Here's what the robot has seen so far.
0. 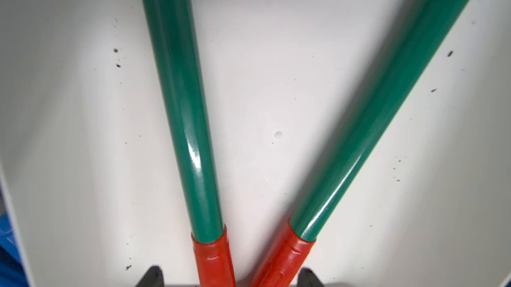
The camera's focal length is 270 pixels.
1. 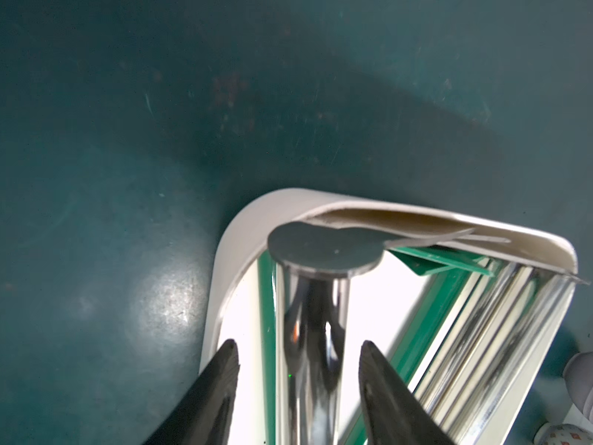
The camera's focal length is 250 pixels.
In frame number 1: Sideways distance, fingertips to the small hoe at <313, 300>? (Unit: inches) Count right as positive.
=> 0.2
